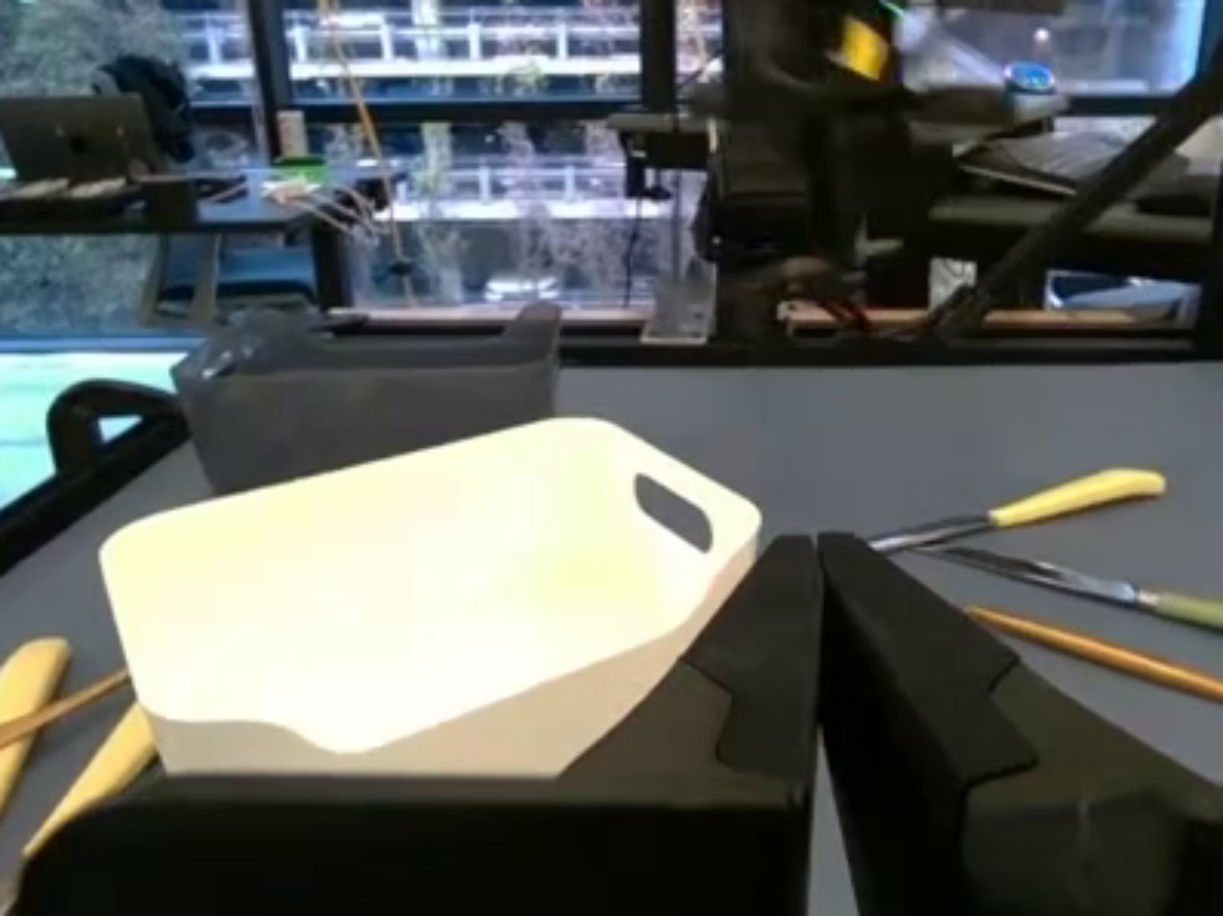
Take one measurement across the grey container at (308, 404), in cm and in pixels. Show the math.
Real span ≈ 20.8 cm
Edges: (188, 416), (556, 329)
Span in pixels = √((556 - 188)² + (416 - 329)²) = 378 px
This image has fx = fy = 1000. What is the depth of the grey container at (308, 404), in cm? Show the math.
Distance = focal length · real span / span in pixels = 1000 · 20.8 / 378 = 55.0 cm
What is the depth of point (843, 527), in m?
0.520
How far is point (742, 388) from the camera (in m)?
0.717
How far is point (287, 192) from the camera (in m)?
2.232
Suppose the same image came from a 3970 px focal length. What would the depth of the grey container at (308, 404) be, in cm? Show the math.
Distance = focal length · real span / span in pixels = 3970 · 20.8 / 378 = 218.5 cm
